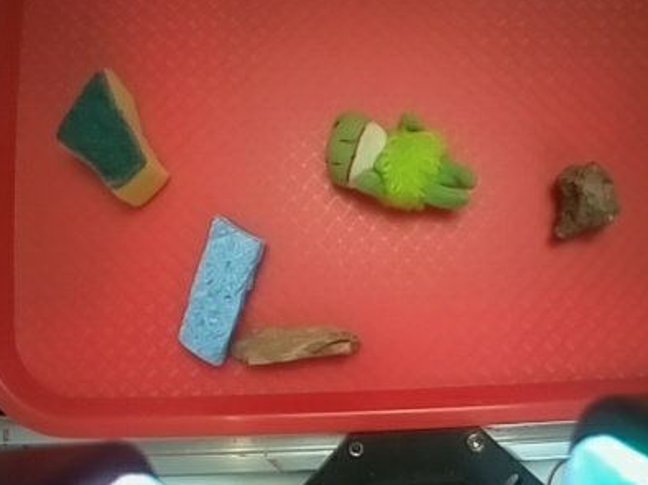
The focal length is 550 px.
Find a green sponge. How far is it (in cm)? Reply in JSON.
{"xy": [111, 135], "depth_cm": 25.4}
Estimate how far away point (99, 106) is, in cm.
25.4
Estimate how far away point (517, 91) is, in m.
0.29
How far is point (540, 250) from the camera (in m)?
0.28
